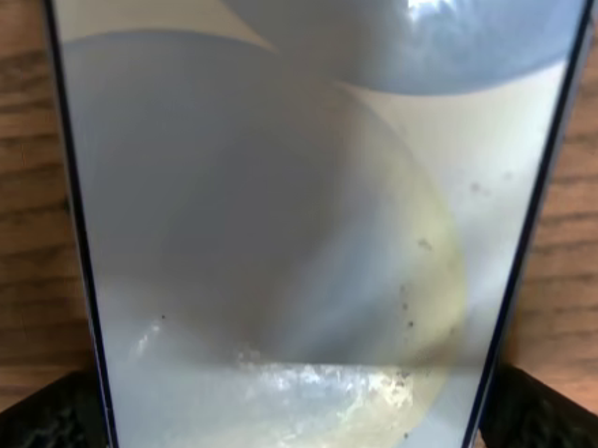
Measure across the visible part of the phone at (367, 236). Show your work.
True size ~ 8.2 cm
Opposite edges: (78, 236), (529, 236)
Size in pixels = 529 - 78 = 451 px
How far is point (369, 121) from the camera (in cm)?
7.0
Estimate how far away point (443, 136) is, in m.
0.071
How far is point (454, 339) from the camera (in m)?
0.086
